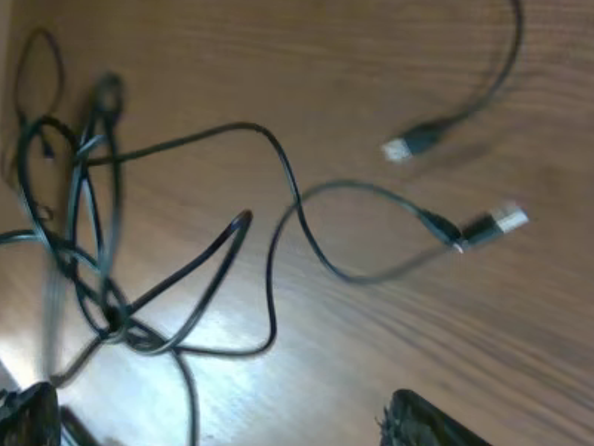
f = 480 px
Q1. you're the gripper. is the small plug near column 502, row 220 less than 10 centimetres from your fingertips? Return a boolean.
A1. false

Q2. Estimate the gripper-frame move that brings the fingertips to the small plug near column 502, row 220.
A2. right by 16.1 centimetres, down by 3.8 centimetres, forward by 18.9 centimetres

